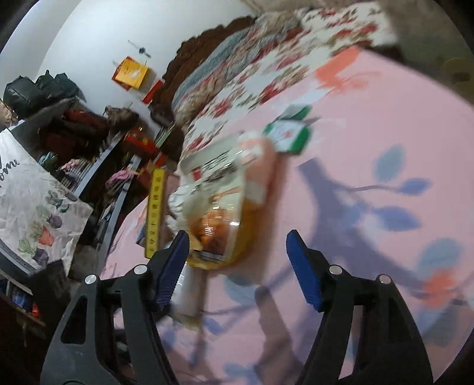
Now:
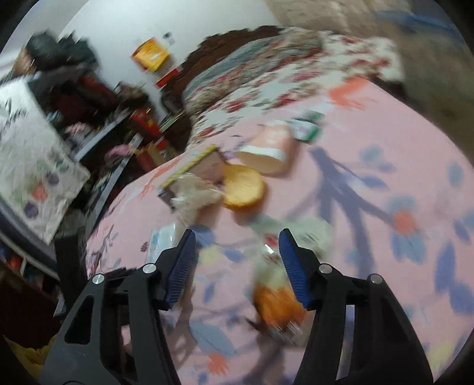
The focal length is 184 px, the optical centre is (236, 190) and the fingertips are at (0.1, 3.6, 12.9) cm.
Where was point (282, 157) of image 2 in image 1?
[257, 194]
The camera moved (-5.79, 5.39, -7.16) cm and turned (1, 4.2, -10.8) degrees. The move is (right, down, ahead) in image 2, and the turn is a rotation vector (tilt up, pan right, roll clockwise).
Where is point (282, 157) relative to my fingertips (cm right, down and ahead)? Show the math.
In image 1: (257, 194)
Lens distortion: small
Corrected for the turn = (257, 194) rotated by (-1, -4.2, 10.8) degrees = (242, 200)
Shift in y = 200 - 157 = 43 px
Pixels from centre = 200 - 190 = 10 px
Depth = (focal length × move down - pixels from centre × move ahead) / shift = (184 × 5.39 - 10 × (-7.16)) / 43 = (991.76 - (-71.6)) / 43 = 1063.36 / 43 = 24.7 cm
Right of the camera ≈ 6.4 cm
Down from the camera ≈ -4.6 cm
Offset = (right, down, depth) - fingertips = (6.4, -4.6, 24.7) - (0.1, 3.6, 12.9) = (6.3, -8.2, 11.8) cm
Would closing now pinch that exact spot? no
